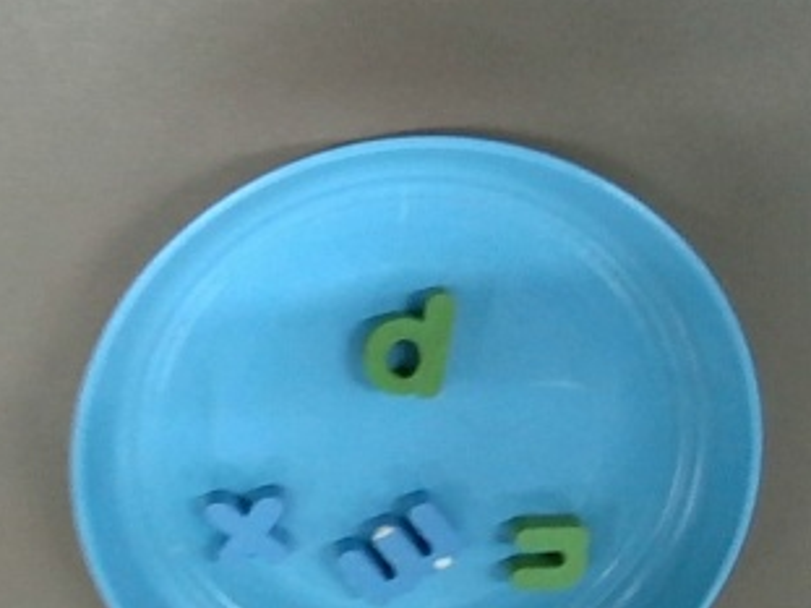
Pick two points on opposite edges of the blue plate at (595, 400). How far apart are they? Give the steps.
Physical span: about 19.8 cm
Opposite edges: (74, 450), (760, 450)
Span in pixels = 760 - 74 = 686 px
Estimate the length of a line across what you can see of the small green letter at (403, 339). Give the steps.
Physical span: about 2.3 cm
Opposite edges: (369, 334), (446, 347)
Span in pixels = sqrt((446 - 369)^2 + (347 - 334)^2) = 78 px
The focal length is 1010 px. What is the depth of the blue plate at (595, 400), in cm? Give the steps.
Distance from the camera = focal length * physical span / span in pixels = 1010 * 19.8 / 686 = 29.2 cm
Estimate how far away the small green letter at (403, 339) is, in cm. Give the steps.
Distance from the camera = focal length * physical span / span in pixels = 1010 * 2.3 / 78 = 29.8 cm
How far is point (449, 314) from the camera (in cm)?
29.6
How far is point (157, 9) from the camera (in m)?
0.28
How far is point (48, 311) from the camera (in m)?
0.30
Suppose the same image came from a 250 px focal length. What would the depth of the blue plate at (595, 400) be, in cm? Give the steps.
Distance from the camera = focal length * physical span / span in pixels = 250 * 19.8 / 686 = 7.2 cm
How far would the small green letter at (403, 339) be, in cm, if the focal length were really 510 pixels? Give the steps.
Distance from the camera = focal length * physical span / span in pixels = 510 * 2.3 / 78 = 15.0 cm
